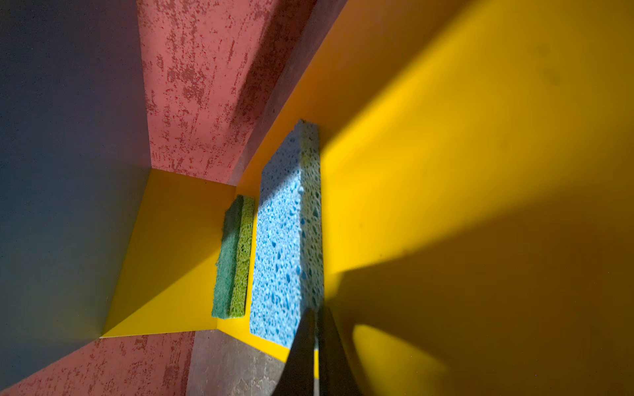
Find the distance between the green sponge @ (233, 261) and the camera. (Unit: centimetres) Digits only.
Answer:
21.7
Please report the distance between the lens and the blue sponge @ (284, 240). (Unit: centimetres) Digits only.
Answer:
12.7
Is pixel (317, 366) more than 5 cm from where the picture was taken? Return a boolean.
Answer:
True
Which is the far one, pixel (429, 163) or pixel (190, 321)?
Answer:
pixel (190, 321)
Find the distance between pixel (299, 224) and the camera. (Unit: centimetres) Digits only.
Answer:
11.5
How far off is the blue sponge @ (284, 240) from the green sponge @ (233, 261) (centimetres)? Digits only.
Answer:
11.4
